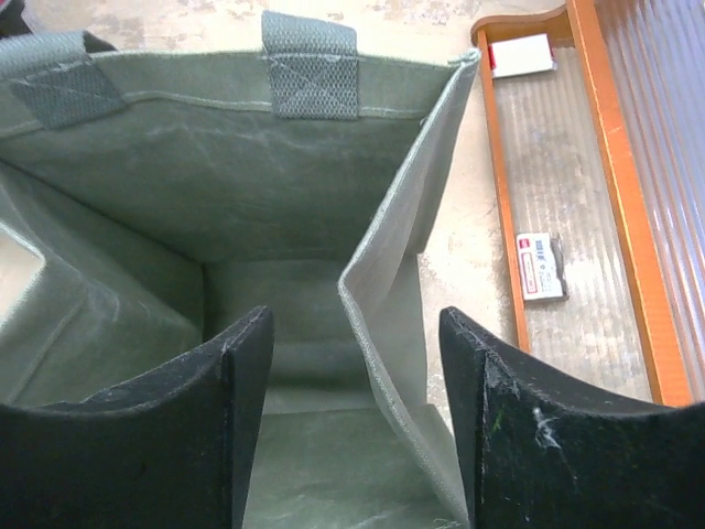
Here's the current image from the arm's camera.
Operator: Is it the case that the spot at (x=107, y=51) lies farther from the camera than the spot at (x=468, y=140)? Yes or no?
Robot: no
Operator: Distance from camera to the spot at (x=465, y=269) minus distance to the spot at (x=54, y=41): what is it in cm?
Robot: ~28.4 centimetres
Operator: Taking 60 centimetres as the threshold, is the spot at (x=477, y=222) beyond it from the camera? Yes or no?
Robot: no
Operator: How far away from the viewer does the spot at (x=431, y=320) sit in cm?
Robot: ~43.9 centimetres
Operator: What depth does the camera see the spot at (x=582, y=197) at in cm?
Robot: ~47.6 centimetres
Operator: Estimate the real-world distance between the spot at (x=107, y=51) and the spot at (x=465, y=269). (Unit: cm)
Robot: ~36.4 centimetres
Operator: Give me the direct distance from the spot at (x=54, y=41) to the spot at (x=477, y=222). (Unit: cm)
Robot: ~39.3 centimetres
